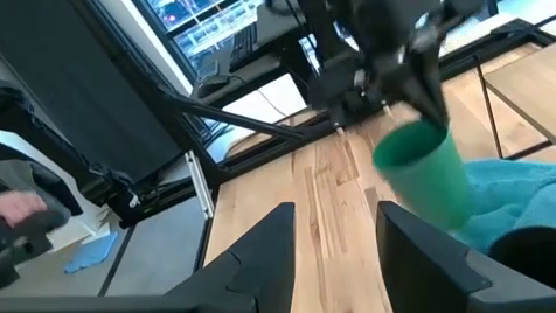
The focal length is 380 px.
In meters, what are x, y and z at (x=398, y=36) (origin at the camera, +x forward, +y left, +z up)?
(0.334, -0.110, 0.109)

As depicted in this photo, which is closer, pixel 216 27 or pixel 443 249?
pixel 443 249

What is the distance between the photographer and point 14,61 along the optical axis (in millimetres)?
2981

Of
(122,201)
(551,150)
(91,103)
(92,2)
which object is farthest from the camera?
(91,103)

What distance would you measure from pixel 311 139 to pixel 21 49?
121.62 inches

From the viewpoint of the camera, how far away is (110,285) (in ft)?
8.069

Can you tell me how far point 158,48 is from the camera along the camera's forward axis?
372.0cm

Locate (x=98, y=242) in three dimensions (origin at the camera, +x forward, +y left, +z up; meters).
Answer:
(3.104, 1.428, -0.687)

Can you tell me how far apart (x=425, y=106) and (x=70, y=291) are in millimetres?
2985

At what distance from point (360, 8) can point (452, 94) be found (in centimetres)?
45.5

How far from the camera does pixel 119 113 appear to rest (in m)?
3.255

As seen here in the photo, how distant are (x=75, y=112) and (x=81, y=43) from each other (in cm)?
57.6

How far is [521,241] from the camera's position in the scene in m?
0.294

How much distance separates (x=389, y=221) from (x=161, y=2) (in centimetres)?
421.4

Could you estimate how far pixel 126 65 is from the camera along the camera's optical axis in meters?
0.758

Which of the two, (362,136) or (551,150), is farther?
(362,136)

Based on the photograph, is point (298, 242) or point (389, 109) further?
point (389, 109)

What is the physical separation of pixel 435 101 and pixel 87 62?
3.374m

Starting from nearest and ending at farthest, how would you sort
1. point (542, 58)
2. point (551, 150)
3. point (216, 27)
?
point (542, 58), point (551, 150), point (216, 27)

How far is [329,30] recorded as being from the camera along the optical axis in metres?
0.688

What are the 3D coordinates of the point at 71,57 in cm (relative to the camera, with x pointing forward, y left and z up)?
(314.1, 166.8, 80.2)

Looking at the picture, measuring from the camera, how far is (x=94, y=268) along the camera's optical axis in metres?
2.798

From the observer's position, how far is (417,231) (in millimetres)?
82
